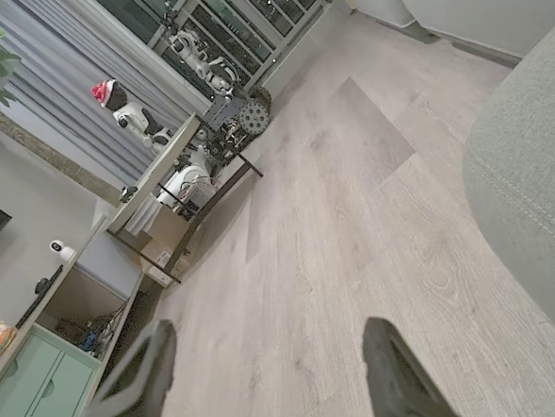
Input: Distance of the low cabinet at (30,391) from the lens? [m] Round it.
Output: 1.6
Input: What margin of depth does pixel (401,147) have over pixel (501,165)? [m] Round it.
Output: 1.0
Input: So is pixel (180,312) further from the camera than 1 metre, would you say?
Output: Yes
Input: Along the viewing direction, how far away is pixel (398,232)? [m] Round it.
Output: 1.1
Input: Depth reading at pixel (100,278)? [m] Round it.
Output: 2.2
